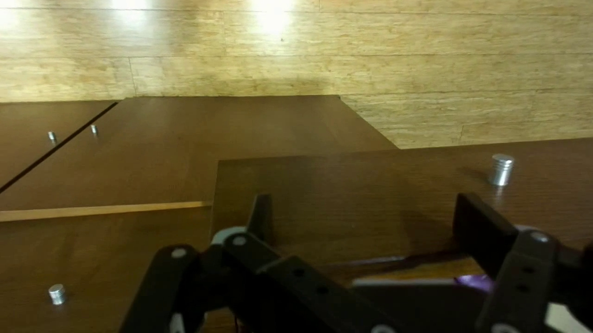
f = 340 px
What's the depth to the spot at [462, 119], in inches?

54.3 in.

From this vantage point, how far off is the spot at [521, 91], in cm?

136.8 cm.

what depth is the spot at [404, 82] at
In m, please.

1.269 m.

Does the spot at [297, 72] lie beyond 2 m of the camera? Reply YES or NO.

NO.

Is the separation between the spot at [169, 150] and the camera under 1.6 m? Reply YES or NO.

YES.

